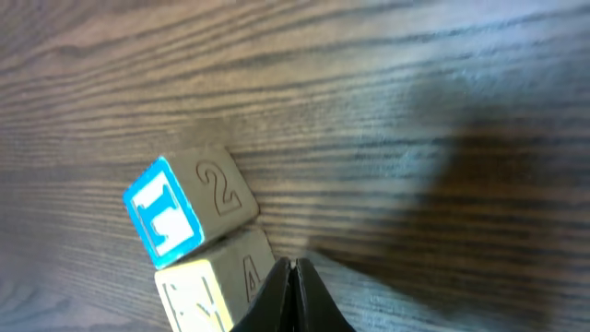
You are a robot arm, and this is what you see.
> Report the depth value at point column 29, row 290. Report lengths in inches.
Roughly 9.1 inches.
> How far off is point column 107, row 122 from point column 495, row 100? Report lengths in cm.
Roughly 16.9 centimetres.
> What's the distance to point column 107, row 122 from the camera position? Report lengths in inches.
Roughly 6.1 inches.
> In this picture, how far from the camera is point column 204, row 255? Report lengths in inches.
Roughly 3.7 inches.
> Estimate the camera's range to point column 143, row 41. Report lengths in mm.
Roughly 135 millimetres.
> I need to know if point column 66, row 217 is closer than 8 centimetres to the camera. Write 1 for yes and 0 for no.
0
